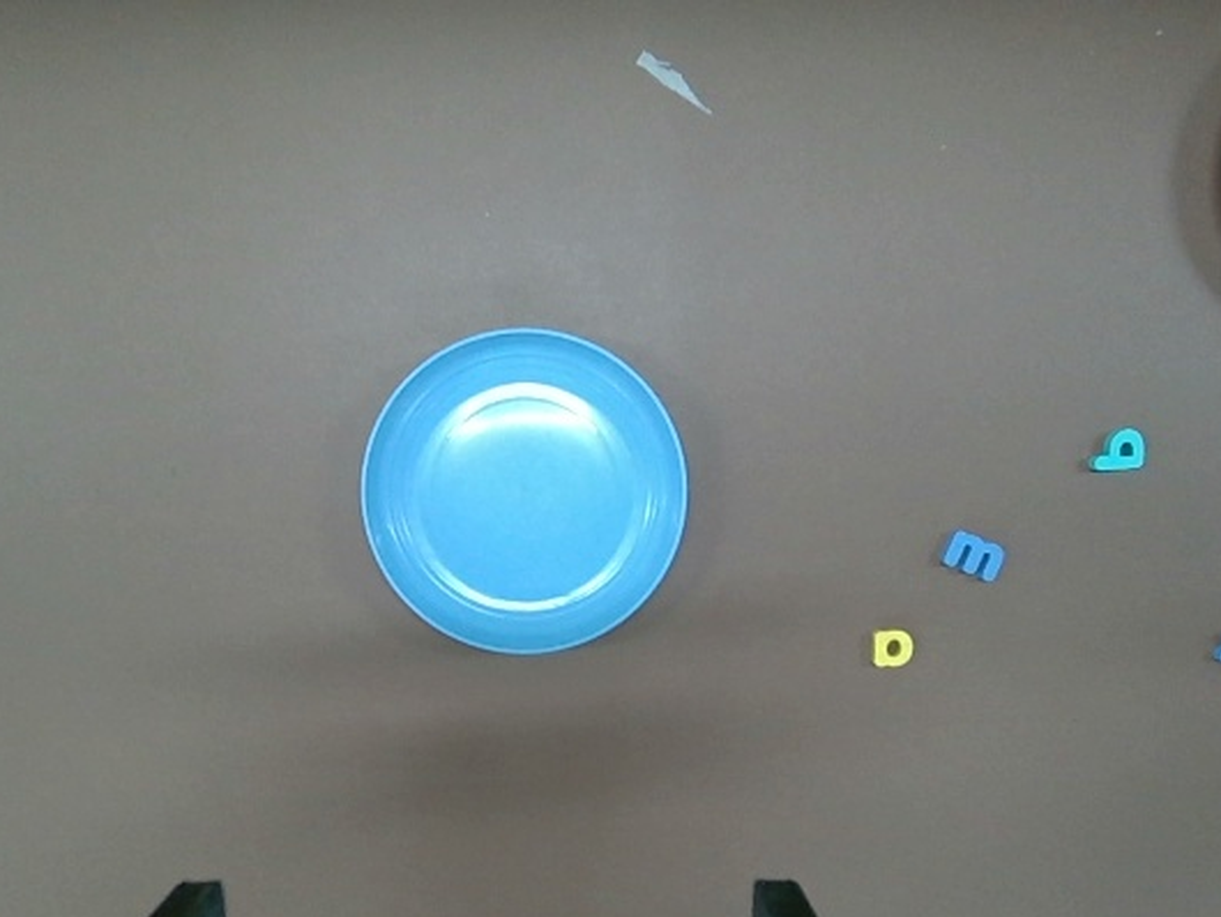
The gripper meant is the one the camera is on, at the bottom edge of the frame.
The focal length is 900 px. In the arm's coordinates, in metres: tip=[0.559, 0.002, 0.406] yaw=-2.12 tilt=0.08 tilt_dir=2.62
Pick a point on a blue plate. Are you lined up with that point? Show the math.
Blue plate: pixel (524, 466)
Where the gripper would land: (531, 555)
Offset right in the picture ≈ -0.003 m
Offset up in the picture ≈ 0.055 m
Picture right, in the arm's axes = (cos(yaw), sin(yaw)) = (cos(-2.12), sin(-2.12)) = (-0.522, -0.853)
Picture up, in the arm's axes = (-sin(yaw), cos(yaw)) = (0.853, -0.522)
Move = offset right · picture right + offset up · picture up = -0.003 · (-0.522, -0.853) + 0.055 · (0.853, -0.522) = (0.048, -0.026) m
New position = tip + move = (0.559, 0.002) + (0.048, -0.026) = (0.607, -0.024) m
Distance to move = √(0.048² + (-0.026)²) = 0.055 m
Lined up (within 0.02 m)? 0.055 ≥ 0.02, so no
